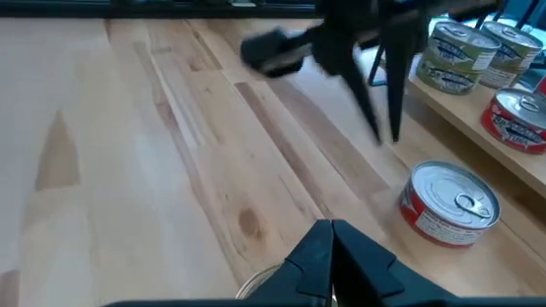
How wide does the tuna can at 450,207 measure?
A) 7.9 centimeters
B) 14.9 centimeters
A
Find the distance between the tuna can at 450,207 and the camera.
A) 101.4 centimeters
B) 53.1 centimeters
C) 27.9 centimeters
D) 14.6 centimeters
C
